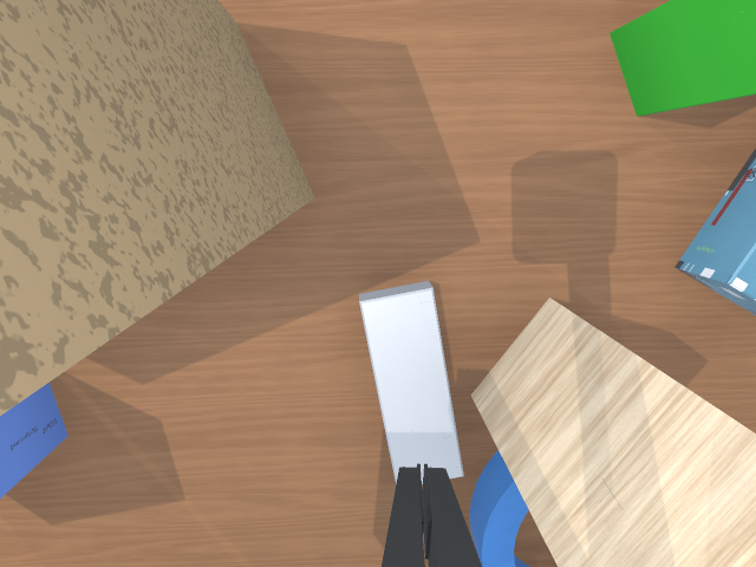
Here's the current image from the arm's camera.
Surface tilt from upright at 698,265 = 0 degrees
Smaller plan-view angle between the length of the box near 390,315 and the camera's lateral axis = 79 degrees
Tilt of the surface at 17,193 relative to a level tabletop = 90 degrees
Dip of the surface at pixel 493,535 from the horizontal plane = 0 degrees
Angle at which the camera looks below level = 77 degrees
